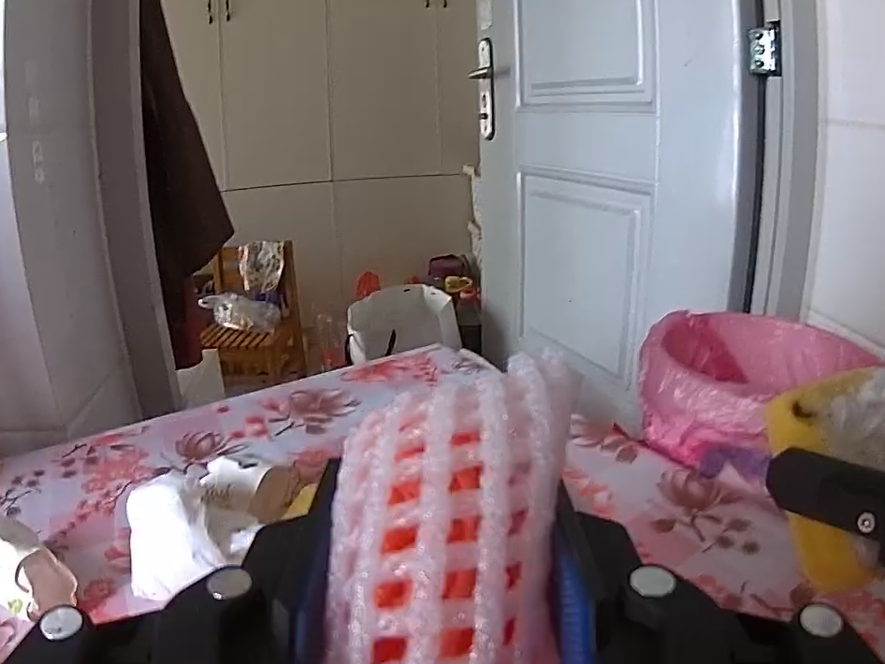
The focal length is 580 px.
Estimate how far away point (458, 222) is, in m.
2.330
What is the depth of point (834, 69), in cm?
65.5
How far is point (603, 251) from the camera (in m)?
1.227
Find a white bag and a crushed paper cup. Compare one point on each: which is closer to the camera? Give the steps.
White bag: at (395, 319), depth ≈ 173.6 cm
Crushed paper cup: at (15, 572), depth ≈ 25.0 cm
Depths: 25.0 < 173.6
Closer: crushed paper cup
